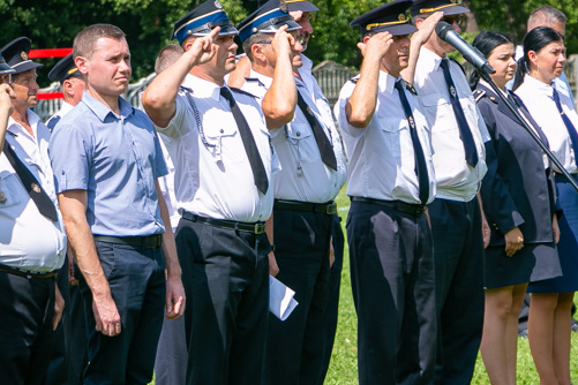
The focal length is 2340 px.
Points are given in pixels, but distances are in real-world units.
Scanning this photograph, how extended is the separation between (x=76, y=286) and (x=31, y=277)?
5.01 m

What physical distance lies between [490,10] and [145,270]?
58198mm

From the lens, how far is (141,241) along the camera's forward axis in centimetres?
1154

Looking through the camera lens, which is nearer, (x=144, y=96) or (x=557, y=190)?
(x=144, y=96)

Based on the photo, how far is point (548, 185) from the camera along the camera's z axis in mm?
16268

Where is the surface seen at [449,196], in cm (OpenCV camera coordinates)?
(104, 3, 1523)

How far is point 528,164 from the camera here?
16.2m

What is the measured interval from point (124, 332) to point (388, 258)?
3054mm

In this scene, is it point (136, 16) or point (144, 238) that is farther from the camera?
point (136, 16)

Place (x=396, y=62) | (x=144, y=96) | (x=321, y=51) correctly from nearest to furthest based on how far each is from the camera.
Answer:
(x=144, y=96) → (x=396, y=62) → (x=321, y=51)

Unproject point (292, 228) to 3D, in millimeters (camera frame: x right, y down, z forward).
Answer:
(19, 202, 12991)

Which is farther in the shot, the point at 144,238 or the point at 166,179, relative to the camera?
the point at 166,179

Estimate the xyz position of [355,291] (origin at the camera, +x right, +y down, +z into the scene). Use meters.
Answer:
(0.42, 0.61, 14.57)

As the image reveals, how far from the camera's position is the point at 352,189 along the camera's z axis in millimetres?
14515

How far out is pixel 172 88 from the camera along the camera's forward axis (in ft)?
36.5

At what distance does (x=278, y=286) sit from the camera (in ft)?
41.0

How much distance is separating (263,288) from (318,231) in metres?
0.94

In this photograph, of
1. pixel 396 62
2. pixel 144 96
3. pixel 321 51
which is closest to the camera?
pixel 144 96

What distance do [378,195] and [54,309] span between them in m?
3.37

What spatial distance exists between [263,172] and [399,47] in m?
2.71

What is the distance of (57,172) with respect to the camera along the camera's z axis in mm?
11420

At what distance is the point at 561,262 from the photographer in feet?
54.3

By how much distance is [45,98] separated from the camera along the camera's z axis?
39414mm
